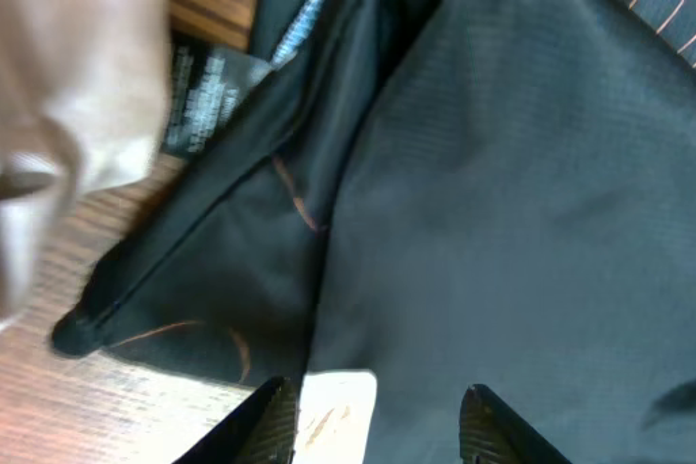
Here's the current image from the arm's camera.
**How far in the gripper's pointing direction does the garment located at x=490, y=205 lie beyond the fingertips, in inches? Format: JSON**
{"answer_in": 2.0}

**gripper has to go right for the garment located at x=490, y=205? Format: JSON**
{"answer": true}

